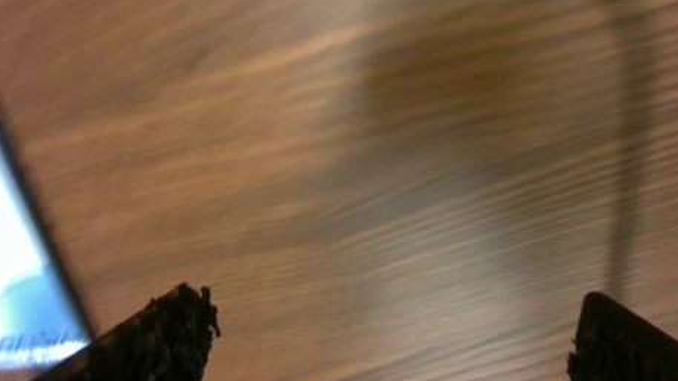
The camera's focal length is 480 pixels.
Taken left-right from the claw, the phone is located 0.21 metres to the left.
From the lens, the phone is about 0.25 metres away.
